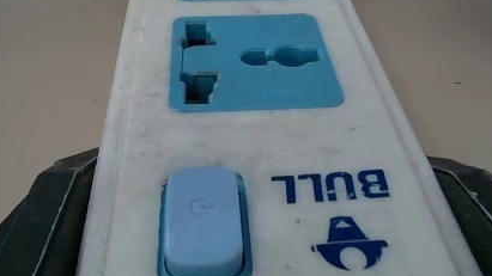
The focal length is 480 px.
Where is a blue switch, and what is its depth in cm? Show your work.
Pixel: (204, 250)
Opposite edges: (162, 225), (242, 225)
Apparent span = 242 - 162 = 80 px
Actual span ≈ 1.1 cm
Distance = focal length · actual span / apparent span = 480 · 1.1 / 80 = 6.6 cm
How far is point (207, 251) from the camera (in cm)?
6.1
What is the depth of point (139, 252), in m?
0.063
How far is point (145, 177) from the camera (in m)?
0.072
